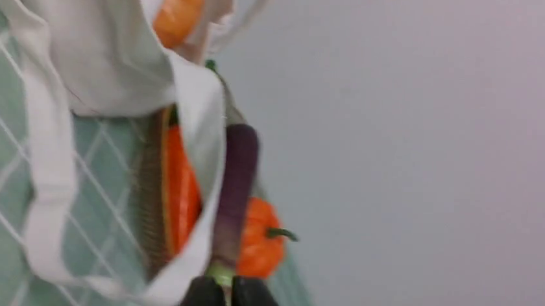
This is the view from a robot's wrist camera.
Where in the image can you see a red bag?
No red bag in this image
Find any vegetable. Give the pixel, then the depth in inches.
(180, 0), 13.8 inches
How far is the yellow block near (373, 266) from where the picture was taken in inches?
Yellow block not visible
